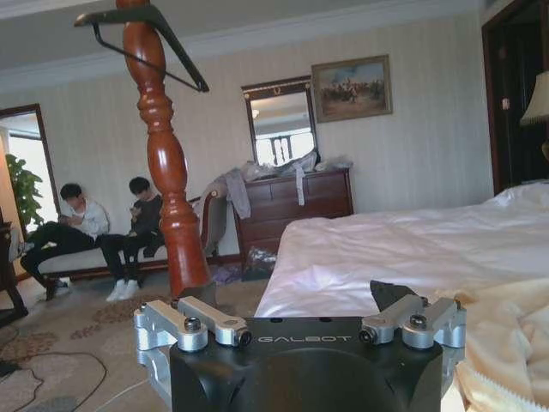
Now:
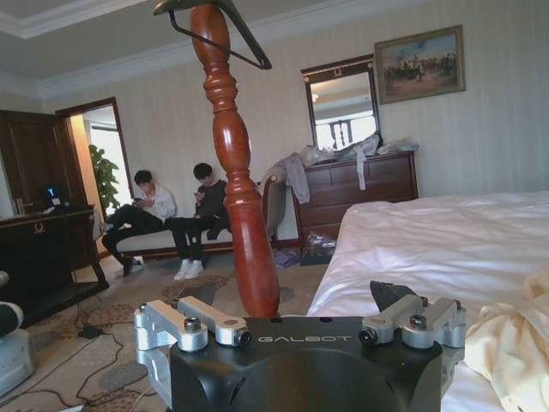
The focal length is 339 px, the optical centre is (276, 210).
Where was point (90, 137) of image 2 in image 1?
[8, 146]
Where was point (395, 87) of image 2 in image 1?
[331, 108]
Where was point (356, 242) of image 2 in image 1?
[294, 260]
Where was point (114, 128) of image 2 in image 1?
[37, 137]
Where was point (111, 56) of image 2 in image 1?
[34, 59]
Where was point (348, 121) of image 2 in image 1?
[288, 137]
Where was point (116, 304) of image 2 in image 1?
[36, 333]
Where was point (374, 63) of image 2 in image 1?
[311, 84]
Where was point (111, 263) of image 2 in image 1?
[31, 287]
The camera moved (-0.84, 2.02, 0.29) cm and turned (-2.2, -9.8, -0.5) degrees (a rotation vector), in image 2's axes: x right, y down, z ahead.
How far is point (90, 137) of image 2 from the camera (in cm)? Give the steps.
Match in image 1: (8, 146)
Lens distortion: small
Without the rotation = (8, 146) rotated by (2.2, 9.8, 0.5) degrees = (91, 138)
Parallax in x = 91 - 90 = 1 px, too small to triangulate
Depth ~ 459.2 cm
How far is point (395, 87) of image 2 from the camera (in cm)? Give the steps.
Match in image 1: (331, 108)
Lens distortion: small
Without the rotation = (331, 108) rotated by (2.2, 9.8, 0.5) degrees = (395, 89)
Parallax in y = 89 - 87 = 2 px, too small to triangulate
Depth ~ 343.9 cm
